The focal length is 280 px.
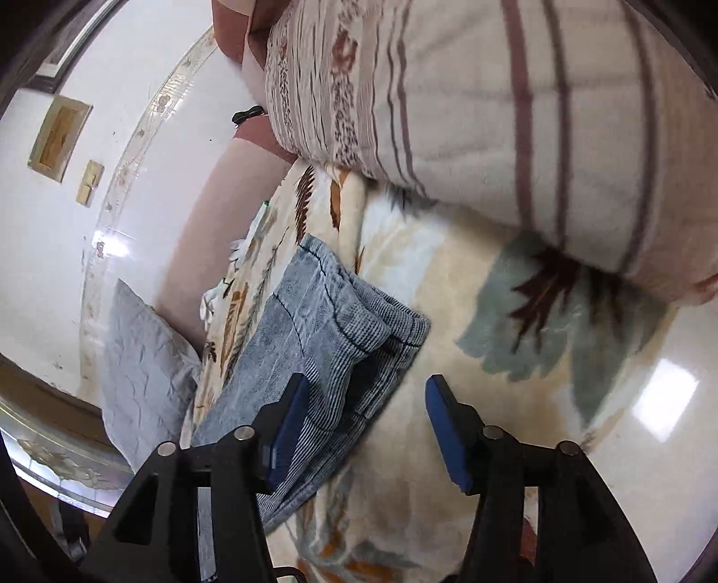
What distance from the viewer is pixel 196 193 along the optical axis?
0.774 meters

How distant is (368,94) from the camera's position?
0.439ft

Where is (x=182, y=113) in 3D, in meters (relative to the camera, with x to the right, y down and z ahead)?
(-0.627, -0.672, 0.620)

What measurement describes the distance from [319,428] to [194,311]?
736 mm

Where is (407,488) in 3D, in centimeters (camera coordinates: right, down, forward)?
(2.2, 9.2, 11.8)

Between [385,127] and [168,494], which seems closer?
[168,494]

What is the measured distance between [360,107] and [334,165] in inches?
5.06

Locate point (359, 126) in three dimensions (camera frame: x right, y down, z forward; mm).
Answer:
(-3, -125, 161)

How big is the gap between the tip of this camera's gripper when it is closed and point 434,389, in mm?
36

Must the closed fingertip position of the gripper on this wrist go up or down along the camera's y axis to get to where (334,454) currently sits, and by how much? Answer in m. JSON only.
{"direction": "down", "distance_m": 0.052}

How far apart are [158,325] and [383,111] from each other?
72.4 centimetres

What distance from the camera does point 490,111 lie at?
0.069 meters

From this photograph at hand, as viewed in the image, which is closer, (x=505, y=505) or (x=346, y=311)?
(x=505, y=505)

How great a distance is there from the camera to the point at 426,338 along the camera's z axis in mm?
137

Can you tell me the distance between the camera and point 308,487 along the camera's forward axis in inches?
6.07

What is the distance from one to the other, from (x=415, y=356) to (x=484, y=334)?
0.039 m

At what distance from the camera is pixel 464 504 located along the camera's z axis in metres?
0.094

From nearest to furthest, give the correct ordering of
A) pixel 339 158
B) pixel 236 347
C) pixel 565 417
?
pixel 565 417 → pixel 339 158 → pixel 236 347

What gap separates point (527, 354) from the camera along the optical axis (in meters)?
0.099

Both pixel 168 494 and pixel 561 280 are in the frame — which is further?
pixel 561 280

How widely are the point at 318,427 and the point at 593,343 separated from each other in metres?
0.133

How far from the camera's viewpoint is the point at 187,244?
65.8cm

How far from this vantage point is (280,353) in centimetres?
21.6

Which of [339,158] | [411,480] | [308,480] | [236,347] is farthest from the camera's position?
[236,347]

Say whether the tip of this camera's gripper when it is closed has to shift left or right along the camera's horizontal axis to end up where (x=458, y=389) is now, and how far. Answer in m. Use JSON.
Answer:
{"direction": "right", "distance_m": 0.042}

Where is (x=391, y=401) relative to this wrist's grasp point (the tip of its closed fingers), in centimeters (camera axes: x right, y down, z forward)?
(1.3, 1.4, 1.3)

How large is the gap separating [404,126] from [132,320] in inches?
30.97
